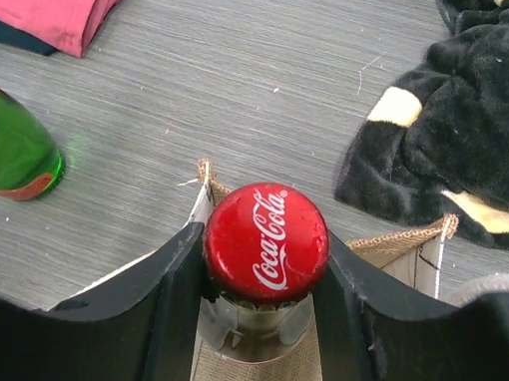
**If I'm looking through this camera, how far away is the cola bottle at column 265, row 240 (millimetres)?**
109

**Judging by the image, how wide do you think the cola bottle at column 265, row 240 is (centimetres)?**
3.1

